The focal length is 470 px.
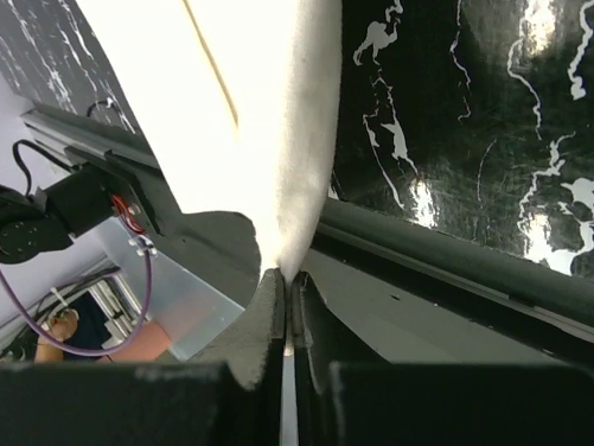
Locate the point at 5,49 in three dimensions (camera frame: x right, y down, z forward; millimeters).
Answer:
(-347, -207, 543)

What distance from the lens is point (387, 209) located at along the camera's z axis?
20.3cm

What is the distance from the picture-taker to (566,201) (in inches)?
5.49

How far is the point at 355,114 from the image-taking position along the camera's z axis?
0.183 metres

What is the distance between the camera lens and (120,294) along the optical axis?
1053 mm

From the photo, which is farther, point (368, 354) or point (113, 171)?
point (113, 171)

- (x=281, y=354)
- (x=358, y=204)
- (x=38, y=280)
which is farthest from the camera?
(x=38, y=280)

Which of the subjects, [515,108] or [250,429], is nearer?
[250,429]

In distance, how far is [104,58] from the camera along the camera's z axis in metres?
0.338

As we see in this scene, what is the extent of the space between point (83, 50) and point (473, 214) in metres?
0.327

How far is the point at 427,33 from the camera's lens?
0.141 metres

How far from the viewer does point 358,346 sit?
0.084 m

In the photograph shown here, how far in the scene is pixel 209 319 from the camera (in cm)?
55.0

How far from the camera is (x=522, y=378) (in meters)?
0.033

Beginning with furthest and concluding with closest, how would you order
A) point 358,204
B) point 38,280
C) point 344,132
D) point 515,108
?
1. point 38,280
2. point 358,204
3. point 344,132
4. point 515,108

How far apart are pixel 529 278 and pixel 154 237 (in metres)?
0.413

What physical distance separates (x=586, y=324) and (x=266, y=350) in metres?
0.150

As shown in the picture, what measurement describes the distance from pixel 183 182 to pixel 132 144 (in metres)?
0.107

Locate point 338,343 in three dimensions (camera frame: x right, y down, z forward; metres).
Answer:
(0.008, 0.022, 0.086)

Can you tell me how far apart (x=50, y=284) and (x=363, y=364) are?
910 millimetres

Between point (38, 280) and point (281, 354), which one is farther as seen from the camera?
point (38, 280)

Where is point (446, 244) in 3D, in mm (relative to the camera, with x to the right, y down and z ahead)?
(65, 9, 201)

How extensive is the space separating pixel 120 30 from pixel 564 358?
290 mm
